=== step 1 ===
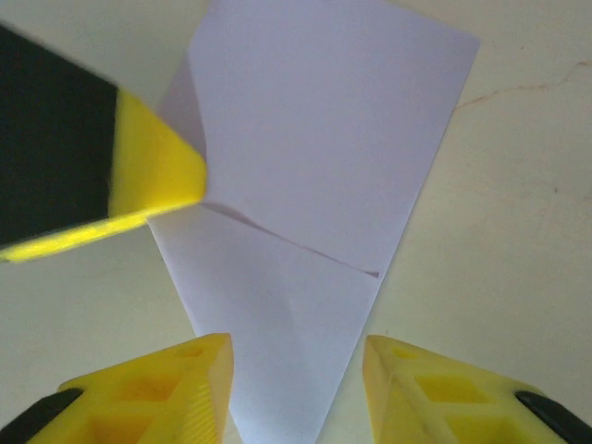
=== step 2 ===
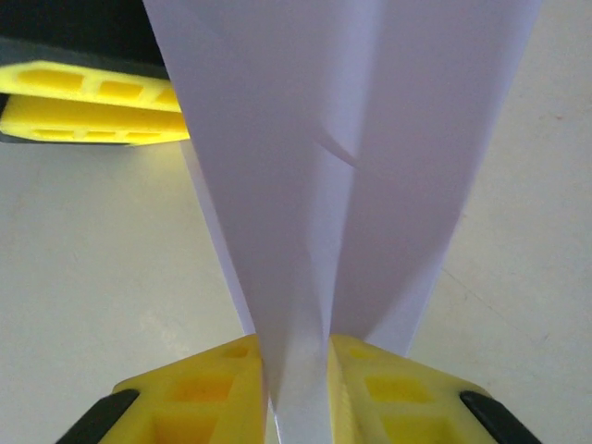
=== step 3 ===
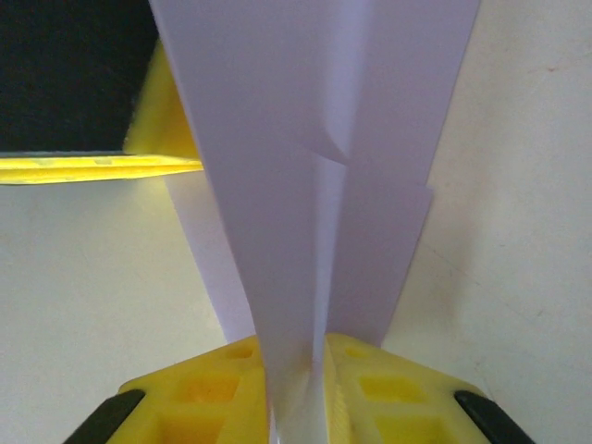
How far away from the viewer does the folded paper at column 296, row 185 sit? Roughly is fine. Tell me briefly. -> That's 0.10 meters.
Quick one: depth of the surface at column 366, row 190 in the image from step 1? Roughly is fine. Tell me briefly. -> Approximately 0.15 meters.
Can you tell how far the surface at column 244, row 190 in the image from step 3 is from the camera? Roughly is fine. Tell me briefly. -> Approximately 0.10 meters.
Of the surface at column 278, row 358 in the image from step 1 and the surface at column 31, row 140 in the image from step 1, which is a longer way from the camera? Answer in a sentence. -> The surface at column 278, row 358 in the image from step 1 is farther.
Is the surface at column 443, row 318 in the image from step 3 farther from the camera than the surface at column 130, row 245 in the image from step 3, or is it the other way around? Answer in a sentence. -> The surface at column 130, row 245 in the image from step 3 is farther.
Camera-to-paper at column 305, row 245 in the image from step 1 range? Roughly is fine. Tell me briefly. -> The depth is 0.15 meters.
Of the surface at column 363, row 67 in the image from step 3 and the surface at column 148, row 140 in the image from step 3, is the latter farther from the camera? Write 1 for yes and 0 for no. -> 0
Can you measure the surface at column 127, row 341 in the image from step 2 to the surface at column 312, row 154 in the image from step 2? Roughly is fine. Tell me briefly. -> Approximately 0.08 meters.
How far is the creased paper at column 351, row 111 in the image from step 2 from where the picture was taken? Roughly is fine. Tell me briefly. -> Maybe 0.11 meters.
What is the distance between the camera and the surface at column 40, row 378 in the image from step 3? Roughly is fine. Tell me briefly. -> 0.14 meters, roughly.
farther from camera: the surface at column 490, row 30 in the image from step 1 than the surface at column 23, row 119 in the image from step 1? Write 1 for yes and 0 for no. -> 1
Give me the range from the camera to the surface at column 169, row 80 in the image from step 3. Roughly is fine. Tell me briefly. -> Around 0.07 meters.
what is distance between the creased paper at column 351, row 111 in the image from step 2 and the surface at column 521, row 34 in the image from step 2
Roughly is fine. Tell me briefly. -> ~0.05 meters
